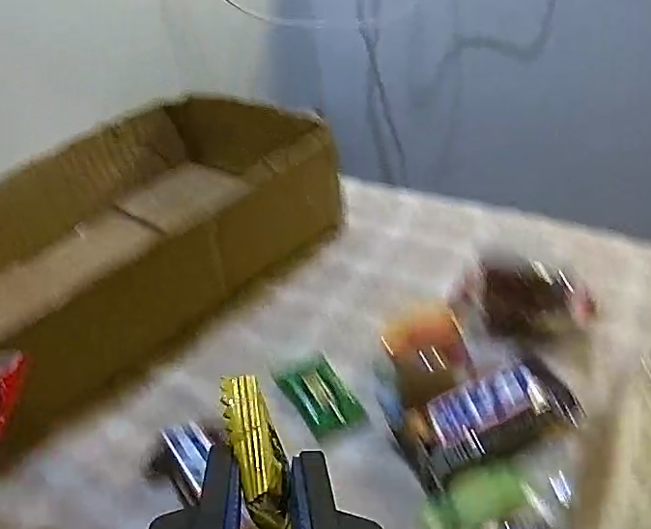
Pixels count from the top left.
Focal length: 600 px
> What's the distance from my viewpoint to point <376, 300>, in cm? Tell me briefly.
The camera is separated from point <376, 300> by 31.5 centimetres.
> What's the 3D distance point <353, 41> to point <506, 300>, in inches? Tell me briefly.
The segment joining point <353, 41> and point <506, 300> has a length of 24.8 inches.
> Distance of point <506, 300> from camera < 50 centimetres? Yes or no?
yes
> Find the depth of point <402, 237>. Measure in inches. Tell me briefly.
Point <402, 237> sits 14.2 inches from the camera.
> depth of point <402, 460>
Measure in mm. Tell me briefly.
Point <402, 460> appears at a camera distance of 231 millimetres.
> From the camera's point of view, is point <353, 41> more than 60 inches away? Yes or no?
no
